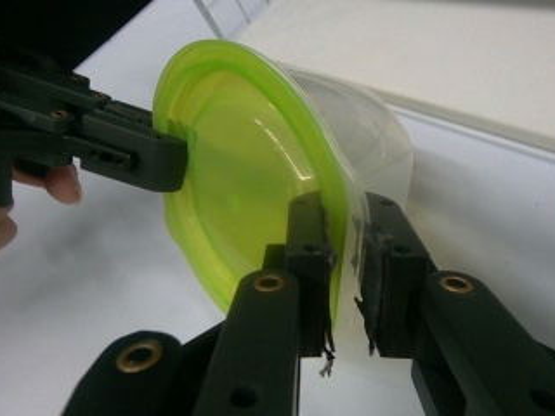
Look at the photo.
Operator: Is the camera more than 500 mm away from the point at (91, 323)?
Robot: no
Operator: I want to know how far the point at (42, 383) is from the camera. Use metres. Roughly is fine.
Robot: roughly 0.22 m
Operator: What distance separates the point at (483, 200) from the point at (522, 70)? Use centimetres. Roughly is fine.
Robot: roughly 7 cm
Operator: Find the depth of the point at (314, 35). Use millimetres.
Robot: roughly 256 mm
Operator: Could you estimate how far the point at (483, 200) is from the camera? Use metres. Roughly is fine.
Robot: roughly 0.16 m
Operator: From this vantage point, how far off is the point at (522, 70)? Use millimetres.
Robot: roughly 172 mm
